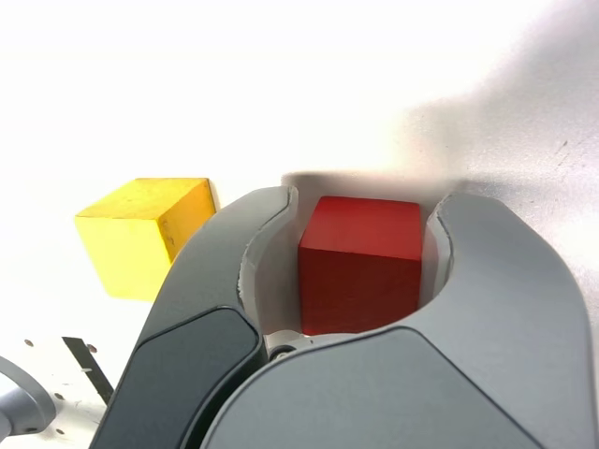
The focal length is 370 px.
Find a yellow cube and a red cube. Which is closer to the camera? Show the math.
Yellow cube: at (145, 235), depth ≈ 13.5 cm
Red cube: at (360, 263), depth ≈ 11.3 cm
Comparison: 11.3 < 13.5
Closer to the camera: red cube
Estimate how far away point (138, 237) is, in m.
0.14
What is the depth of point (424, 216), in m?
0.15
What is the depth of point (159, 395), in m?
0.06
